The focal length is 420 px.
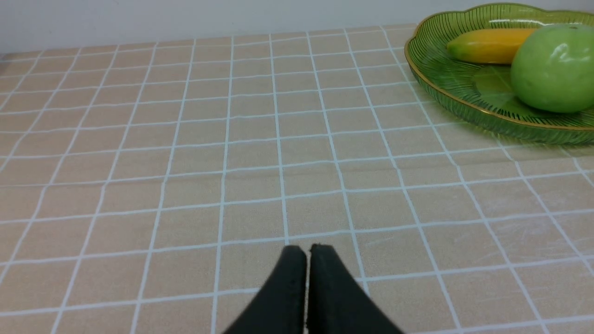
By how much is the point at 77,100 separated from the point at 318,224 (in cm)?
29.7

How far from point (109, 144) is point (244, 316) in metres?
0.336

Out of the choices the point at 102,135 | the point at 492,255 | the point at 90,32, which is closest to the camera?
the point at 492,255

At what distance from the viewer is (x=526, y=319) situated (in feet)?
0.785

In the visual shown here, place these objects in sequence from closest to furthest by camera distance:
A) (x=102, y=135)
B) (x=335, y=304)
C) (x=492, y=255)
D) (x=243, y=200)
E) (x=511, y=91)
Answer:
(x=335, y=304) < (x=492, y=255) < (x=243, y=200) < (x=102, y=135) < (x=511, y=91)

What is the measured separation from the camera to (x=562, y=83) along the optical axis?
0.345 meters

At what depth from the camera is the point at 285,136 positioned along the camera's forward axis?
1.232 feet

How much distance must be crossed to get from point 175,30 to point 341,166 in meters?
0.315

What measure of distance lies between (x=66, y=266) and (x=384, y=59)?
14.68 inches

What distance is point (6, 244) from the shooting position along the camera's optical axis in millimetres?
290

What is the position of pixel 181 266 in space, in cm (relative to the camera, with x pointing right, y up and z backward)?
(-7.6, -6.1, -27.2)

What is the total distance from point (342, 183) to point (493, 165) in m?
0.123

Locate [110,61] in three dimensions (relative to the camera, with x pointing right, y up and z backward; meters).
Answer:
(-0.220, 0.129, -0.492)

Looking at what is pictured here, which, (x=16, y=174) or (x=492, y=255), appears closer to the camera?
(x=492, y=255)

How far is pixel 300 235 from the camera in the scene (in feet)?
0.947

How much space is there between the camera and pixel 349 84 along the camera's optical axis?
0.440m

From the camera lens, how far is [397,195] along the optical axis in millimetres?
316

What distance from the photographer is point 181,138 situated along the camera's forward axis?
14.82 inches

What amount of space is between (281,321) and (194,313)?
18.8 cm

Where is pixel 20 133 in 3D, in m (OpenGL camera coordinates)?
(-0.257, 0.036, -0.388)

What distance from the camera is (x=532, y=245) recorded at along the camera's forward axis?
27.8cm

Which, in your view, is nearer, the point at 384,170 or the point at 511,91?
the point at 384,170

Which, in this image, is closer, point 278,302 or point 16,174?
point 278,302
